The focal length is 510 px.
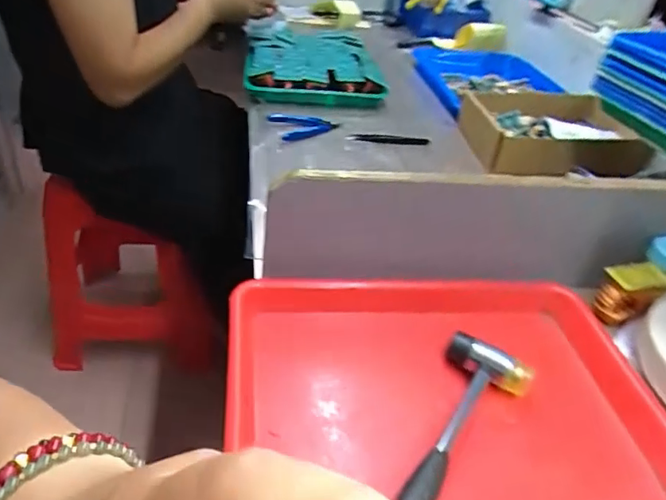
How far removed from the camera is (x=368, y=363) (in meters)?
0.45

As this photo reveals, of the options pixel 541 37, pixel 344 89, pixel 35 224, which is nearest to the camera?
pixel 344 89

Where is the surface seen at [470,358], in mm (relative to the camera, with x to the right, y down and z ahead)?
(114, 91, 436)

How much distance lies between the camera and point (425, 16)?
1.27 metres

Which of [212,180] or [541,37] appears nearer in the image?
[212,180]

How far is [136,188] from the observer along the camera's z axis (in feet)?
3.21

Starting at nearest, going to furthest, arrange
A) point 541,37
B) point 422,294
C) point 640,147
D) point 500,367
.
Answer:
1. point 500,367
2. point 422,294
3. point 640,147
4. point 541,37

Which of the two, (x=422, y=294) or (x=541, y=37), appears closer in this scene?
(x=422, y=294)

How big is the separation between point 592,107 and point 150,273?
1156 millimetres

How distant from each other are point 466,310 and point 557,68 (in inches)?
35.59

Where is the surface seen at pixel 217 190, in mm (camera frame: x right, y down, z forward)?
(-213, -109, 930)

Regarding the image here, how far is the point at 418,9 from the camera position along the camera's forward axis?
49.38 inches

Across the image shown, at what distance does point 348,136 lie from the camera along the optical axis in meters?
0.77

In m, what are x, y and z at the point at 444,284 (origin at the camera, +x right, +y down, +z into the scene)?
(0.105, 0.033, 0.494)

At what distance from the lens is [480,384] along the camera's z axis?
41.3 cm

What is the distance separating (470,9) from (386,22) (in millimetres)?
209

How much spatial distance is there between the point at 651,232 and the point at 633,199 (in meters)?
0.05

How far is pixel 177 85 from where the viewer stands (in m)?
0.76

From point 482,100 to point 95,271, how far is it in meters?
1.19

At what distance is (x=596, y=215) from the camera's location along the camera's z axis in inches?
20.35

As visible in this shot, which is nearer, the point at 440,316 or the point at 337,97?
the point at 440,316

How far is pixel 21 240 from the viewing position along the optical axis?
1.70 m

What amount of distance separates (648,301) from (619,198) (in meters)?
0.10
